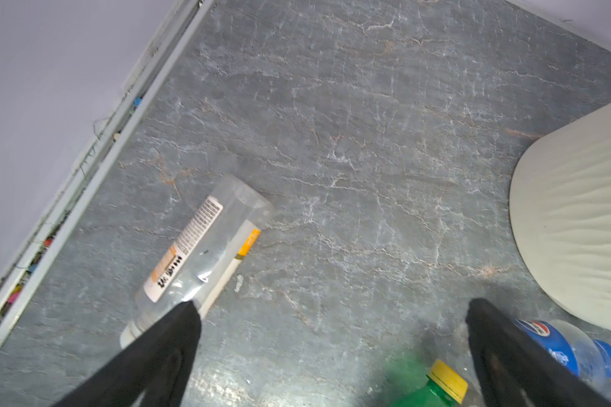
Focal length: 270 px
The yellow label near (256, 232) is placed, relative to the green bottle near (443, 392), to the left in this shot.
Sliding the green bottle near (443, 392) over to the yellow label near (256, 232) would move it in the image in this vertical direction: up.
